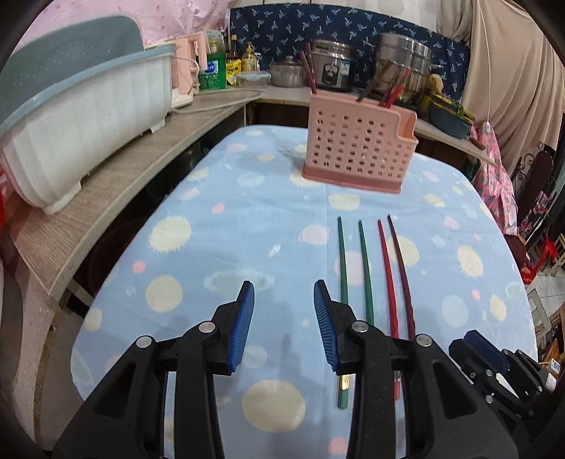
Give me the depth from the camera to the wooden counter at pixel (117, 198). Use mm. From the viewpoint of this photo, the wooden counter at pixel (117, 198) is 219 millimetres away.
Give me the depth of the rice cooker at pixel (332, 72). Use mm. From the viewpoint of this photo, the rice cooker at pixel (332, 72) is 781 millimetres away.
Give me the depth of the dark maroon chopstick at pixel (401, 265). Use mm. From the viewpoint of this photo, the dark maroon chopstick at pixel (401, 265) is 242 millimetres away.
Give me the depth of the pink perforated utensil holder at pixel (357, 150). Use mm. From the viewpoint of this photo, the pink perforated utensil holder at pixel (357, 150) is 311 millimetres away.
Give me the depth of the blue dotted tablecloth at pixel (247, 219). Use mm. From the viewpoint of this photo, the blue dotted tablecloth at pixel (247, 219) is 291 millimetres away.
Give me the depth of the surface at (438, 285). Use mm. From the viewpoint of this photo, the surface at (438, 285) is 222 millimetres away.
